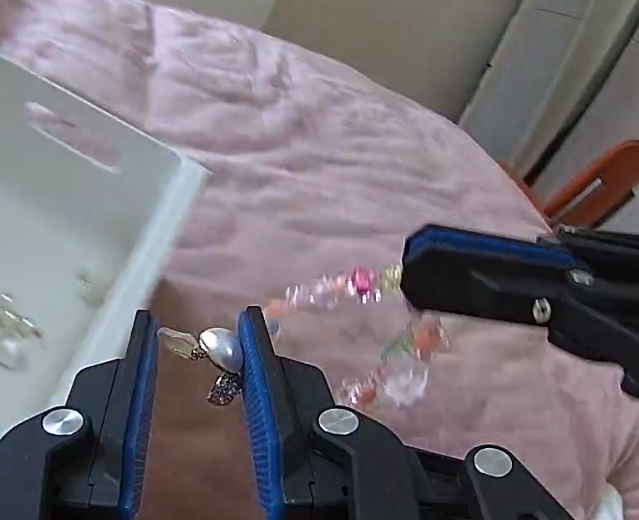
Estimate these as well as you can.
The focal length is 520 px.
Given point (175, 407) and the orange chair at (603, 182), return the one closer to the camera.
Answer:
point (175, 407)
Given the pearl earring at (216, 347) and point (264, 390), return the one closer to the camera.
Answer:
point (264, 390)
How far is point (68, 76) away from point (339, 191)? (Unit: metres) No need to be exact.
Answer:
0.33 metres
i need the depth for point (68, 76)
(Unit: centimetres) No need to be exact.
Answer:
46 centimetres
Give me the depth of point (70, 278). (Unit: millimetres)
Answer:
317 millimetres
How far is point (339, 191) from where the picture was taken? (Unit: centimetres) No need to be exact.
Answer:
60 centimetres
